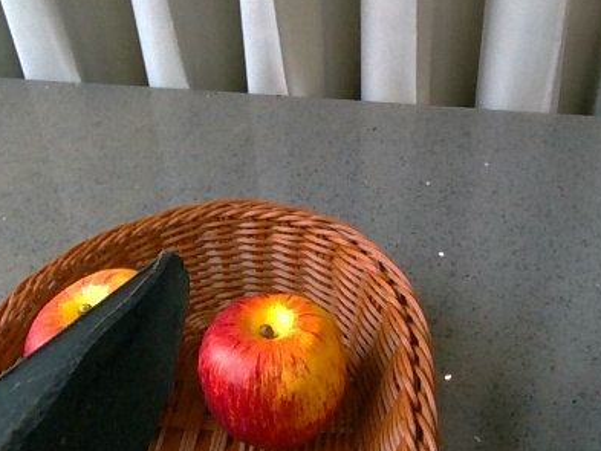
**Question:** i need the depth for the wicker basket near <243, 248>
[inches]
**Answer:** I'd say 16.0 inches.

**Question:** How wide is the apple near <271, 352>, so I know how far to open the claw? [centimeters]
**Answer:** It measures about 7.1 centimeters.

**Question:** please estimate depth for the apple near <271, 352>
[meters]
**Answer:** Around 0.286 meters.

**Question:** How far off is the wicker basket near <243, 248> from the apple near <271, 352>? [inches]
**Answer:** approx 5.0 inches

